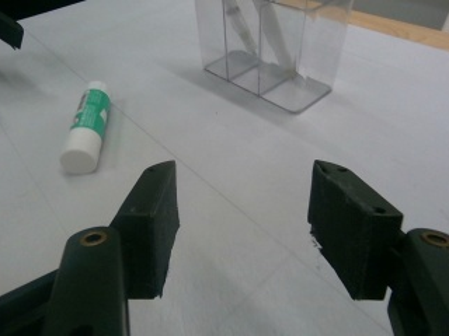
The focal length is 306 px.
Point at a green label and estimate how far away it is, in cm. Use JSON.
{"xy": [90, 124], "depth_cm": 23.5}
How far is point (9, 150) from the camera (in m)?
0.257
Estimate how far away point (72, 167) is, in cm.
22.2
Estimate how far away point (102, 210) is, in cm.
20.5
